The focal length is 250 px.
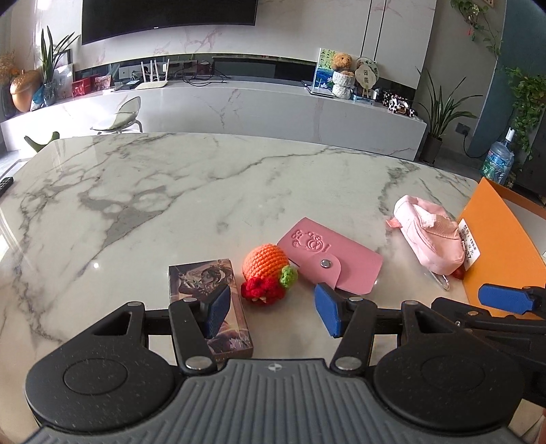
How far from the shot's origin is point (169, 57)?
1288mm

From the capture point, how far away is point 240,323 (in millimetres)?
179

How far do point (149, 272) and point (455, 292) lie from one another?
0.348m

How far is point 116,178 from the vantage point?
0.341 metres

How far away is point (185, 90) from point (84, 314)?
4.634ft

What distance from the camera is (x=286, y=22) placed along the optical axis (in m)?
1.182

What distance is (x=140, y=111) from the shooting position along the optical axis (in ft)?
4.210

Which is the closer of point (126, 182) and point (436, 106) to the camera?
point (126, 182)

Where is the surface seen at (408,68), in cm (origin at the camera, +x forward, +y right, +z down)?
(134.5, 94.4, -111.7)

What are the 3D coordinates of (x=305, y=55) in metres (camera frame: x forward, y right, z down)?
(1.339, 0.195, -1.089)

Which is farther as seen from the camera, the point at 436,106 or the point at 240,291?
the point at 436,106

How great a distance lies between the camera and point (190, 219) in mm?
292

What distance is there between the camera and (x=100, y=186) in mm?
321

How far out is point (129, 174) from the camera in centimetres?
35.0

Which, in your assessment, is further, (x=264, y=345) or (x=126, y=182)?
(x=126, y=182)

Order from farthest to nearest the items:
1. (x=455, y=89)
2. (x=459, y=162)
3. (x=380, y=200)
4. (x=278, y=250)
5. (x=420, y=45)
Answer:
(x=459, y=162), (x=455, y=89), (x=420, y=45), (x=380, y=200), (x=278, y=250)

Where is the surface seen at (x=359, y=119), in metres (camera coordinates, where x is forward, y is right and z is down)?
(1.393, 0.520, -0.660)

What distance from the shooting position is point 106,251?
237mm

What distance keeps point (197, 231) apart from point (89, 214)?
161mm

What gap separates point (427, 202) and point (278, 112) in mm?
1243

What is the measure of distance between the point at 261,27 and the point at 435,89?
51.85 inches

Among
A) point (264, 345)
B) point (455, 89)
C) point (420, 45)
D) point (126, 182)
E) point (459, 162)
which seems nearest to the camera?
point (264, 345)

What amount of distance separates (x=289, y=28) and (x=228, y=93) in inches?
23.12
